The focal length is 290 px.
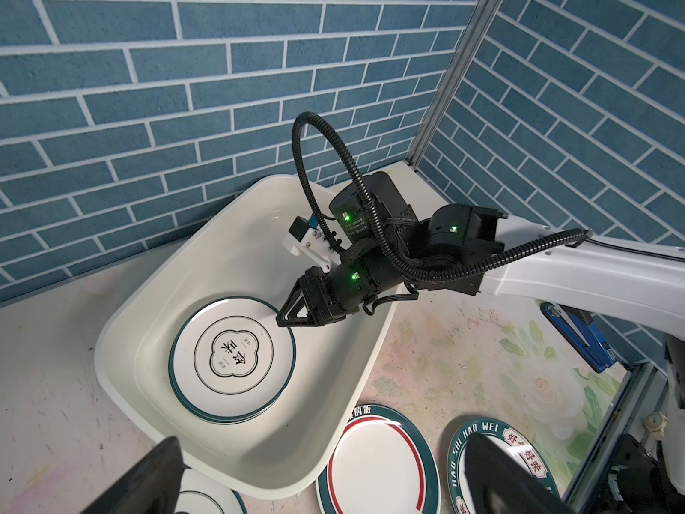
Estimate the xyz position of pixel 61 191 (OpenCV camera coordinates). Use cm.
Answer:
(-38.6, -8.4, 37.4)

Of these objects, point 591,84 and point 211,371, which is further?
point 591,84

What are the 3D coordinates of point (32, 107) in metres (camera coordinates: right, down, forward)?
(-0.340, -0.153, 0.304)

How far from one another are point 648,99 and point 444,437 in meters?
0.645

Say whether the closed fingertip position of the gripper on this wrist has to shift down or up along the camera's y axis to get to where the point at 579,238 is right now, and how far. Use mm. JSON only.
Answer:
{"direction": "up", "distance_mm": 71}

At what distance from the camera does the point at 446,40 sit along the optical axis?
69.6 centimetres

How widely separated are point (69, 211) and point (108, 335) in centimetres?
19.8

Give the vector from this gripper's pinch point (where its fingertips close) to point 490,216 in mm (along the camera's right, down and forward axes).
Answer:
(146, -92, 198)

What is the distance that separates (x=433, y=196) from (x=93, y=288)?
0.787 meters

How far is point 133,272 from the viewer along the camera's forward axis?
1.571 ft

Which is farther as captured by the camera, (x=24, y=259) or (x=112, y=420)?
(x=24, y=259)

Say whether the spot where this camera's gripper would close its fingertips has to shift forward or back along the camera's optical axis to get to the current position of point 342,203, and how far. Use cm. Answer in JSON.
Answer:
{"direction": "forward", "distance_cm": 21.2}

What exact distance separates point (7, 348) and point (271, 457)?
406 mm

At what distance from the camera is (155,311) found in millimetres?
403

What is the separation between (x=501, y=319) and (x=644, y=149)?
0.374m

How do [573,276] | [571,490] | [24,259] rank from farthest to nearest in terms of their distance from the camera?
[571,490] → [24,259] → [573,276]

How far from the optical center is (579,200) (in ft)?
2.213

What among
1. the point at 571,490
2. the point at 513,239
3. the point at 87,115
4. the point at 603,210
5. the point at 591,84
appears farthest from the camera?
the point at 603,210

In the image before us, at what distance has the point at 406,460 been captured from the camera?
42.1 cm

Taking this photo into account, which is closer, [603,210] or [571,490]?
[571,490]

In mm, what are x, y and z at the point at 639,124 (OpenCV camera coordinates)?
(527, -217, 579)

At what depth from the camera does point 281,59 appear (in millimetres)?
462

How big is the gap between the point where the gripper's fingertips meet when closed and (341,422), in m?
0.290

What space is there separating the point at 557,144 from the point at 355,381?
2.137ft

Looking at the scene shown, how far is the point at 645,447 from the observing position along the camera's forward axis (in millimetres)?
544

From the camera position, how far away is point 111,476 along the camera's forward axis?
1.046 ft

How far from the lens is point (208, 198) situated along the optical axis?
545 mm
